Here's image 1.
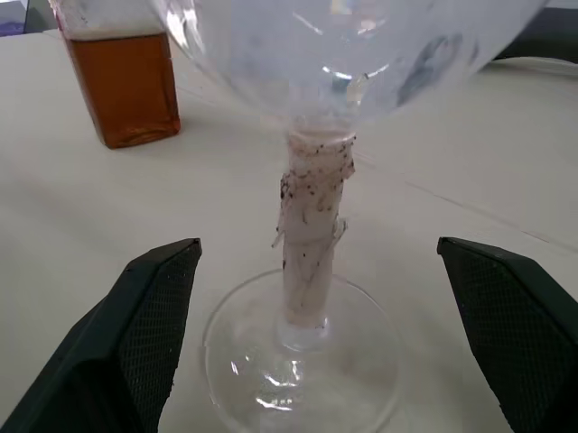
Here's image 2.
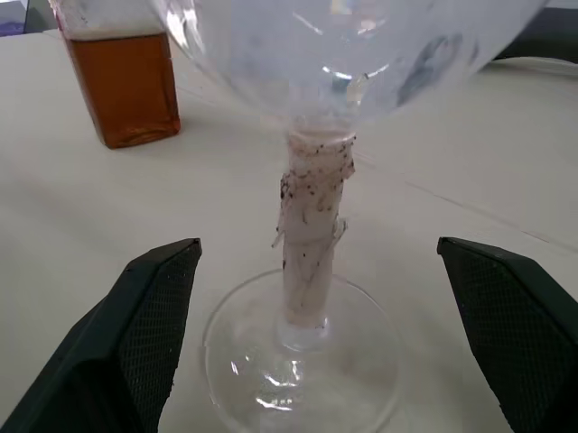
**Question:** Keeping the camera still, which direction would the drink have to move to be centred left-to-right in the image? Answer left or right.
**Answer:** Right

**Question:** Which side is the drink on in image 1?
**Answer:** Left

